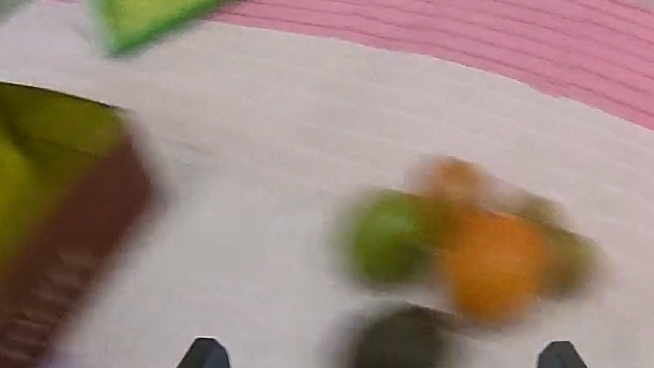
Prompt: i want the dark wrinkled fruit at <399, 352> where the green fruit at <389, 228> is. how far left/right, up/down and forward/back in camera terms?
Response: 0.3 cm to the left, then 3.7 cm up, then 2.7 cm forward

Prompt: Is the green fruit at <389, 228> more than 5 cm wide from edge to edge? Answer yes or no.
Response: no

